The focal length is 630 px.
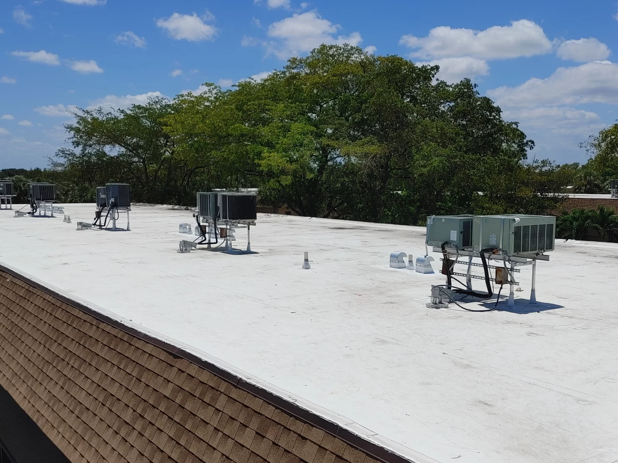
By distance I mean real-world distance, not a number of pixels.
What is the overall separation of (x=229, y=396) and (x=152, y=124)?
52.9 metres

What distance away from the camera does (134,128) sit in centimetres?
5557

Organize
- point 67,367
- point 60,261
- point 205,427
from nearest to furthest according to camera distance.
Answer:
point 205,427, point 67,367, point 60,261

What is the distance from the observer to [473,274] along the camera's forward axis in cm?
1373

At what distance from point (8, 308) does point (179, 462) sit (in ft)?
22.5

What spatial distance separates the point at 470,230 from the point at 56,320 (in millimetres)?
7010

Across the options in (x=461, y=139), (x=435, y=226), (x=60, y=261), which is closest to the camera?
(x=435, y=226)

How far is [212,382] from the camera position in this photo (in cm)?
616

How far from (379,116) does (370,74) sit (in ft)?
15.1

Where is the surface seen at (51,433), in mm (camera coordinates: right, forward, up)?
(-3146, 7799, -2477)

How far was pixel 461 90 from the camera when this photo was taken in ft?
146

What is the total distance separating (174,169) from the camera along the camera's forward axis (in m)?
57.8

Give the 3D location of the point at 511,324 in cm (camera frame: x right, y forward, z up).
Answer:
(318, 966, -147)

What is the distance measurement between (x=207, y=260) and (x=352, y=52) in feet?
117

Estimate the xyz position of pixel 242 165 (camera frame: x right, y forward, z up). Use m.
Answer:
(-4.90, 46.91, 4.88)

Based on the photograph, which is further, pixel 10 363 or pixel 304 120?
pixel 304 120

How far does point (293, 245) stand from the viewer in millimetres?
19838

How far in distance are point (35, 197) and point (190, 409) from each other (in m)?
28.5

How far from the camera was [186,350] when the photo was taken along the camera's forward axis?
7156mm

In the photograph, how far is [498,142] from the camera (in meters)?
45.1

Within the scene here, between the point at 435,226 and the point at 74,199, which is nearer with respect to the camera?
the point at 435,226

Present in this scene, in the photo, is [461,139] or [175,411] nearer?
[175,411]

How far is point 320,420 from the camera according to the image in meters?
4.99
